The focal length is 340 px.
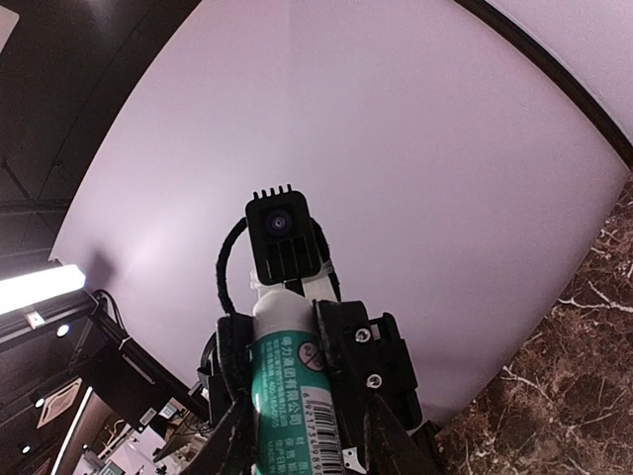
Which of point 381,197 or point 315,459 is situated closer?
point 315,459

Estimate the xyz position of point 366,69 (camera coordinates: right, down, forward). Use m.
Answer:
(0.109, -0.308, 0.563)

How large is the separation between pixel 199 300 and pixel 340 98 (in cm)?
46.8

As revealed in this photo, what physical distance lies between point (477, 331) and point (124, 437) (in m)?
3.991

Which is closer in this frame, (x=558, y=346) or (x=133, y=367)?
(x=558, y=346)

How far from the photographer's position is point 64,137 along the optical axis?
2381mm

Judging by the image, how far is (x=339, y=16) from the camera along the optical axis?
55.9 cm

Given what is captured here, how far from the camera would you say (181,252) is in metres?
0.636

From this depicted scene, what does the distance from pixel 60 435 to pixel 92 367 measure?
228.08 inches

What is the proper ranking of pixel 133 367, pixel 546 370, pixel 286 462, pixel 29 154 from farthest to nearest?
pixel 29 154 > pixel 133 367 > pixel 546 370 > pixel 286 462

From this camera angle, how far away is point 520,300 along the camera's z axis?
556 mm

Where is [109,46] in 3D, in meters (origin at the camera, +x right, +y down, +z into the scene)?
(-1.689, -1.639, 2.234)

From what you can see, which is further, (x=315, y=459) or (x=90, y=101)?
(x=90, y=101)

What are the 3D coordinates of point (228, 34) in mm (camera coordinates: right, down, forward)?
(-157, -409, 584)

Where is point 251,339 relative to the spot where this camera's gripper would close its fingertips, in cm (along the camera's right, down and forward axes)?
(-1.7, -2.1, 0.5)

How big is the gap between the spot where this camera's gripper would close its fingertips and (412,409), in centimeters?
7.9

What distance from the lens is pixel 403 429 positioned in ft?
0.233

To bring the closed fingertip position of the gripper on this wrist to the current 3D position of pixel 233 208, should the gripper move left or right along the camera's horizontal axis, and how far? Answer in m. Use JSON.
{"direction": "left", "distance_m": 0.135}

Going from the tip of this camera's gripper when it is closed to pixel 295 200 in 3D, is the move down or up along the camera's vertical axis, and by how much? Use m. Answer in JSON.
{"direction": "up", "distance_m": 0.073}

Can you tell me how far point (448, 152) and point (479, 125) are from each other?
0.085m

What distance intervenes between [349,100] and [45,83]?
271.7cm

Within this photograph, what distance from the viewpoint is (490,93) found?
0.539 metres

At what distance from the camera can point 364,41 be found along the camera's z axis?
0.559 meters

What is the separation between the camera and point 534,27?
0.460m

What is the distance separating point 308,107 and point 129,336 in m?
0.614

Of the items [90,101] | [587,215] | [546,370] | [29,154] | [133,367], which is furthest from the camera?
[90,101]

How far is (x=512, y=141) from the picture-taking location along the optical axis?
54.0 cm
